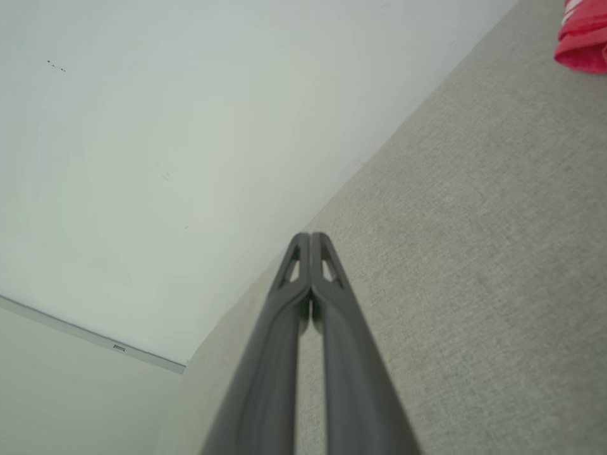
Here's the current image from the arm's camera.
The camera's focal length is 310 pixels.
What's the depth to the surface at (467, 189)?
231 millimeters, roughly.
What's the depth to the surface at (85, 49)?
533 millimeters, roughly.
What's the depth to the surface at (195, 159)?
643 millimeters, roughly.
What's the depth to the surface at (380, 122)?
570 millimeters, roughly.
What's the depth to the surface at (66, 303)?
968 millimeters, roughly.
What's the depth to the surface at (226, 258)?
800 millimeters, roughly.
